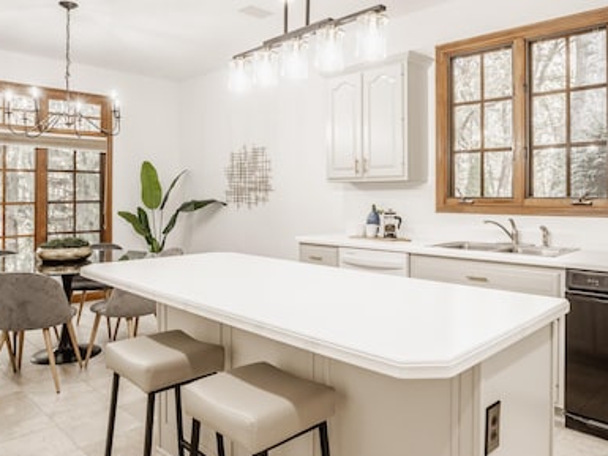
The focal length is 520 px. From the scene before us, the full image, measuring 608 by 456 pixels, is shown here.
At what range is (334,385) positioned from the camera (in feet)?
5.73

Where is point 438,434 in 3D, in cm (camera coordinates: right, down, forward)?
(39, 59, 146)

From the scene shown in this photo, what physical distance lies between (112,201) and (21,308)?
10.2 ft

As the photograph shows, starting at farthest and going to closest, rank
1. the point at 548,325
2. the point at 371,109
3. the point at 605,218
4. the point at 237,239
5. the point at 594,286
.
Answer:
the point at 237,239
the point at 371,109
the point at 605,218
the point at 594,286
the point at 548,325

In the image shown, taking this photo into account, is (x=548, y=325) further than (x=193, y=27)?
No

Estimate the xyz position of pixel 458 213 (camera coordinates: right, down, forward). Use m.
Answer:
(1.19, -0.11, 3.91)

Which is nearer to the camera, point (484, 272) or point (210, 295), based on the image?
point (210, 295)

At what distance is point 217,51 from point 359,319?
15.1 ft

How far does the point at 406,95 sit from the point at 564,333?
2.05m

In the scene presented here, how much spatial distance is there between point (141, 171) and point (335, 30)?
15.7 feet

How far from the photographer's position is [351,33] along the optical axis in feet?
14.9

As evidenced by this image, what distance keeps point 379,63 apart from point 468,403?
10.3 ft

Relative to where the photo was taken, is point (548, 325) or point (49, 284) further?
point (49, 284)

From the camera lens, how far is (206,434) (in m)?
2.33

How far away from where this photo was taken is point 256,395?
1.57m

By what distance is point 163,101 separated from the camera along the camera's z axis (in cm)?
684

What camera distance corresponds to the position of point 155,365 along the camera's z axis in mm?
1913

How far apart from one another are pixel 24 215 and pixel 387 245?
425cm

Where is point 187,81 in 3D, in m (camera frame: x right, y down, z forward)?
(-1.50, -1.90, 6.82)

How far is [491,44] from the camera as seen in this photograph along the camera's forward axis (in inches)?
145

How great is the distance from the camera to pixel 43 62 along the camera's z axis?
5.85 meters

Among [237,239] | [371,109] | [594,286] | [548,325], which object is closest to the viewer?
[548,325]

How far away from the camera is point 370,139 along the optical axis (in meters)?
4.12
